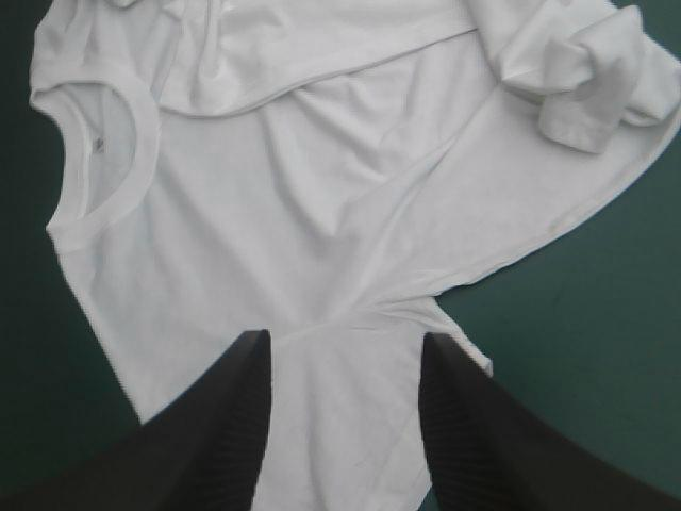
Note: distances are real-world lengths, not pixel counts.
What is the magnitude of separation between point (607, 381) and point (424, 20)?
0.954 feet

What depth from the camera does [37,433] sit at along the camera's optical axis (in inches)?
16.77

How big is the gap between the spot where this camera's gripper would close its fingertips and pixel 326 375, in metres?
0.262

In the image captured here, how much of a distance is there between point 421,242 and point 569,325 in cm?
11.0

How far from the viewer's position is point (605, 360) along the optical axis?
335 millimetres

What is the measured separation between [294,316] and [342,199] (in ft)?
0.313

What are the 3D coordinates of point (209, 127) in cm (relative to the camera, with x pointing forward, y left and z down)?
(44.6, 11.0, -8.8)

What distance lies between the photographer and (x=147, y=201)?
1.451 feet

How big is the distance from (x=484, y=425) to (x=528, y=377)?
29.0 centimetres

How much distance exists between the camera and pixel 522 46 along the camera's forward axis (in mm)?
387

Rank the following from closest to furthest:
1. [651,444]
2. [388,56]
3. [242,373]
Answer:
1. [242,373]
2. [651,444]
3. [388,56]

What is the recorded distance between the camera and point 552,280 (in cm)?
35.3

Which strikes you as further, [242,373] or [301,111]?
[301,111]

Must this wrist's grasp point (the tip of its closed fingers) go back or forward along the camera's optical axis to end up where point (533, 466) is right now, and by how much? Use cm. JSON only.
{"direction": "back", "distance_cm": 5.3}

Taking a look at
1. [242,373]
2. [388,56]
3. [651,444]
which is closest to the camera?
[242,373]

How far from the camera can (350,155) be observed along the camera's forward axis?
40.7 cm

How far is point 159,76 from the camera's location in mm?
466

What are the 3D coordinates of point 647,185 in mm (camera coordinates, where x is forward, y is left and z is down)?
(350, -203, -30)

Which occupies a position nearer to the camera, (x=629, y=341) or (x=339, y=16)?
(x=629, y=341)

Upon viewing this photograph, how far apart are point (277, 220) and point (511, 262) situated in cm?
17.6

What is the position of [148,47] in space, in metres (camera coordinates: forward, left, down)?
(0.476, 0.171, -0.165)

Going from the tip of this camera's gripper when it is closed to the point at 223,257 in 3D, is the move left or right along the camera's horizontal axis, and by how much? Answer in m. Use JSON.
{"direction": "left", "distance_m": 0.092}

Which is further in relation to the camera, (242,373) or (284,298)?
(284,298)

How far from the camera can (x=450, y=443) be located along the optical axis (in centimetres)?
9.5

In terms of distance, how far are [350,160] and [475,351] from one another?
0.167 metres

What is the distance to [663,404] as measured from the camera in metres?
0.323

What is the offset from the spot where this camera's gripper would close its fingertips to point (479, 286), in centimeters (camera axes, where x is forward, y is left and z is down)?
(24.1, -9.5, 0.7)
